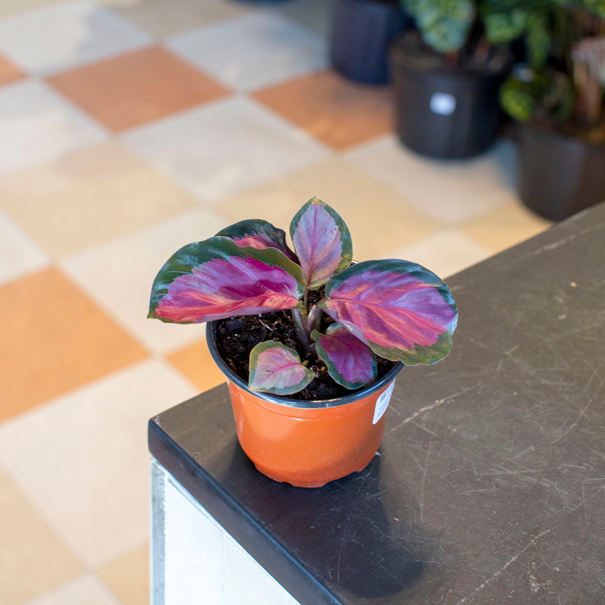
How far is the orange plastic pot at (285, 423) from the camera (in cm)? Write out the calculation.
Opposite edges: (207, 324), (403, 367)
Physical size ≈ 18.5 cm
Size in pixels = √((403 - 207)² + (367 - 324)²) = 201 px
Focal length ≈ 770 px
Depth = focal length · physical size / size in pixels = 770 · 18.5 / 201 = 70.9 cm
